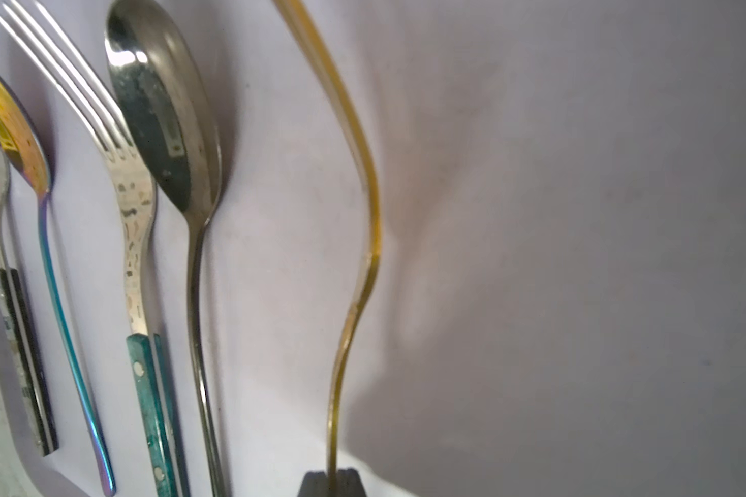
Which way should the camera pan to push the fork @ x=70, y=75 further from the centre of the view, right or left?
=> right
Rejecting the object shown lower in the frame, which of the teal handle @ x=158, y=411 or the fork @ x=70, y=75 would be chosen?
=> the fork
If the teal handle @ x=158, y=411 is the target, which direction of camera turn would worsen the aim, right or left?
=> right
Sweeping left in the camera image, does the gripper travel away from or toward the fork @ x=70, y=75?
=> toward
